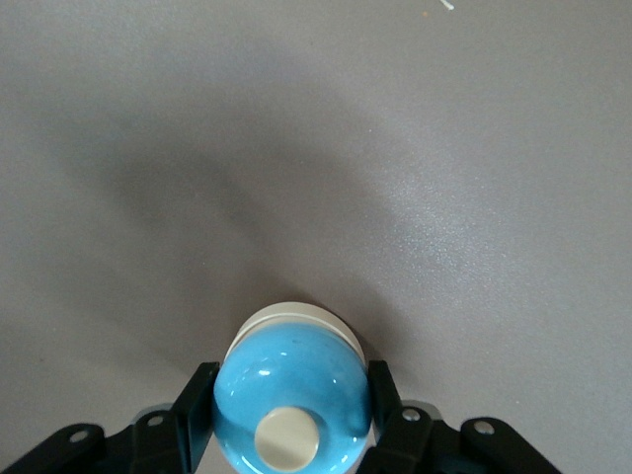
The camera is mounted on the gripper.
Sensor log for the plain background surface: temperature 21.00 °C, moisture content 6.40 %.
Question: Looking at this photo, what's the depth of the point at (291, 390)? I need it in cm. Roughly is fine.
Answer: 12 centimeters

Question: camera to the surface at (400, 447) distance pls
I need it in cm. Roughly is fine.
Answer: 9 centimeters

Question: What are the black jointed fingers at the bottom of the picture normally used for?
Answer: Gripping and holding objects

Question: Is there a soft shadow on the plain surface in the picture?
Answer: Yes, a soft dark shadow falls on the surface.

Question: I'm wondering how far the surface at (428, 443) is from the surface at (574, 162). I need it in cm. Roughly is fine.
Answer: 12 centimeters

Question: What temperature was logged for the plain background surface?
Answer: 21.00 °C

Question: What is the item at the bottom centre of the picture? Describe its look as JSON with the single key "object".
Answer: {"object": "glossy blue rounded object with a cream circle and a cream rim"}

Question: Compare the depth of the surface at (428, 443) and the surface at (147, 96). Which is farther?
Answer: The surface at (147, 96)

